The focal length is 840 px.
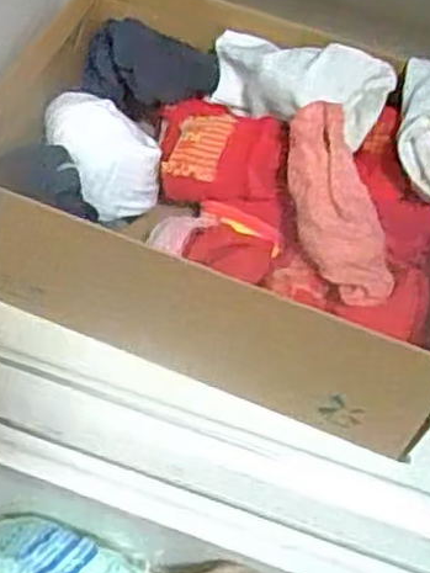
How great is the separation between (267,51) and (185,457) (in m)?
0.306

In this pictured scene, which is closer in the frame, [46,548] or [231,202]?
[46,548]

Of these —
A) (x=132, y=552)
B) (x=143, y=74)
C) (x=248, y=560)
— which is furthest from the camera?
(x=143, y=74)

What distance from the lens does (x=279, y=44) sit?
63.7 cm

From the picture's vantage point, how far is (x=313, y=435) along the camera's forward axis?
561 mm

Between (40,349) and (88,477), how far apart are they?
0.305 ft

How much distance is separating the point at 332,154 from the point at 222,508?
0.237m

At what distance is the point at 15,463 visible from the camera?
519 millimetres

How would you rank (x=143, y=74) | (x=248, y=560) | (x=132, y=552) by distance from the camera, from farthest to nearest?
(x=143, y=74) > (x=132, y=552) > (x=248, y=560)

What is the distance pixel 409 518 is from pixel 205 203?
0.810 feet

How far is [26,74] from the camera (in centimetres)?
59.4

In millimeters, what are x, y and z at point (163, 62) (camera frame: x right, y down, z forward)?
(-41, -179, 655)

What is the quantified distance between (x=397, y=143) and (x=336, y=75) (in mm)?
64

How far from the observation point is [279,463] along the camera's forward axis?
542 mm

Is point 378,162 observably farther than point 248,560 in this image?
Yes

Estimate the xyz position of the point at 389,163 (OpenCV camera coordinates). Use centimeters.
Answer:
(12.9, -9.2, 62.1)

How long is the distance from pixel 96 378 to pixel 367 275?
7.42 inches

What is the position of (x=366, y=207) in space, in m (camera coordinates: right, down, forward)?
(0.101, -0.054, 0.568)

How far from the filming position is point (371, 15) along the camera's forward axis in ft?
2.980

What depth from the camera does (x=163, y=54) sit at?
65.7cm

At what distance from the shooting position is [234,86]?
640 millimetres

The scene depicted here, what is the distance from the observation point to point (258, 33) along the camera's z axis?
0.640 metres
